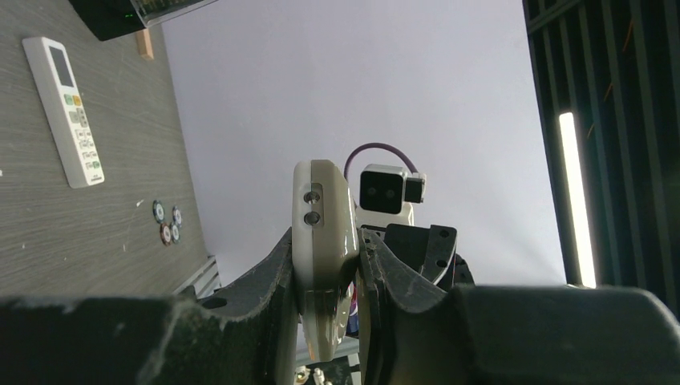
What's the depth of the remote control at (322, 216) in this frame? -> Approximately 11.1 centimeters.
What's the depth of the broader white remote at (64, 112) in this frame? -> Approximately 34.5 centimeters.
Distance of the remote control at (322, 216) relative to the broader white remote at (64, 112)? -> 36.9 centimeters or so.
The broader white remote at (64, 112): how long? -> Roughly 14.9 centimeters at its longest.
